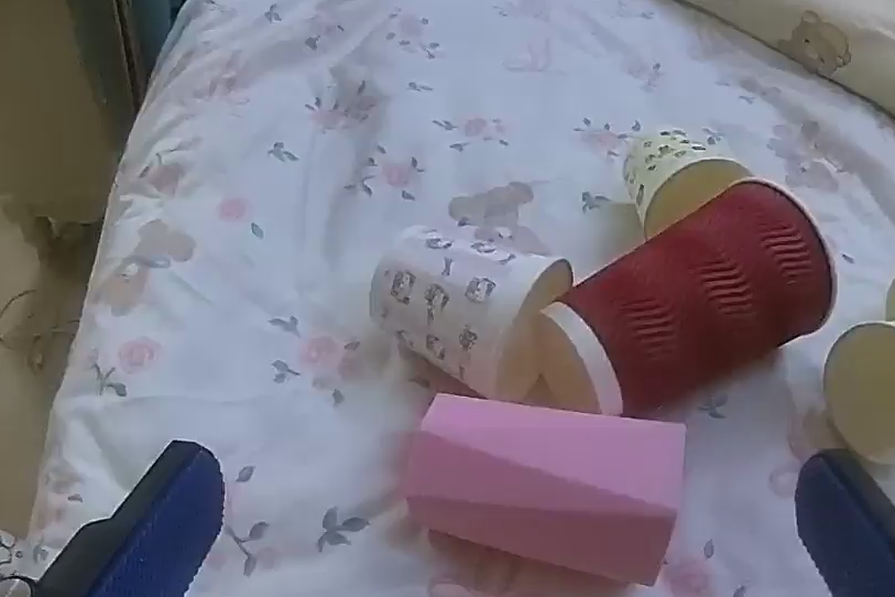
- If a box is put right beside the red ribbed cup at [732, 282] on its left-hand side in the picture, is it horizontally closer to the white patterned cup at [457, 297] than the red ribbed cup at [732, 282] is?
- Yes
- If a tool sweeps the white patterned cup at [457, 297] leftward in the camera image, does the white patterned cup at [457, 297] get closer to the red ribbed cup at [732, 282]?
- No
